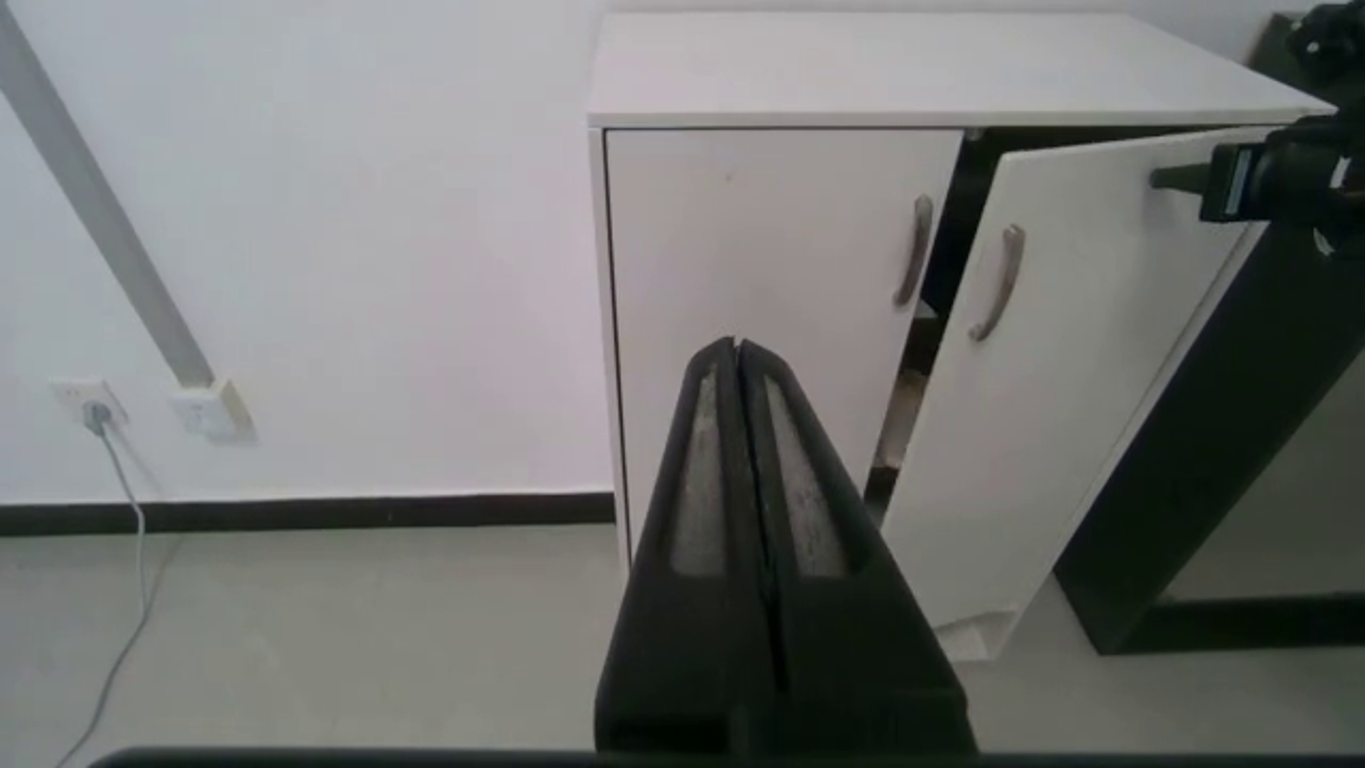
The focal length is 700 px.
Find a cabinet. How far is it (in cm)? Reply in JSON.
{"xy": [918, 62], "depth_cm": 47.7}
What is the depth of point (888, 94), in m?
0.427
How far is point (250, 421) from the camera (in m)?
0.864
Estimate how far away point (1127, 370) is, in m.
0.552
